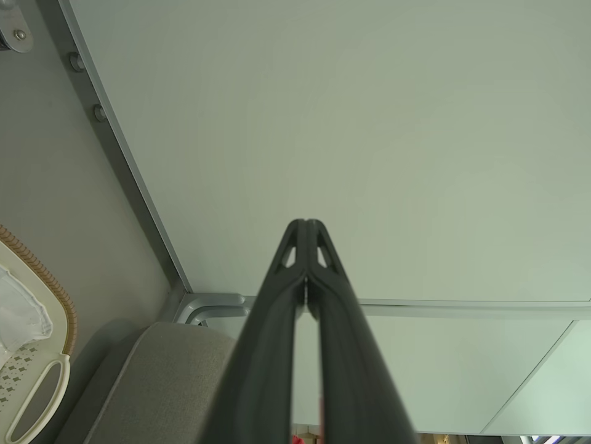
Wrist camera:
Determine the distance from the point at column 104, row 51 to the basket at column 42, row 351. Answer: 49 centimetres
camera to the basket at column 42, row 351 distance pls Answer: 41 centimetres
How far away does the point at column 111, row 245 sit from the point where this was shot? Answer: 69 centimetres
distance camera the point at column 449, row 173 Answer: 58 centimetres
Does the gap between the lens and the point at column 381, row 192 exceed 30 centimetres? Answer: yes
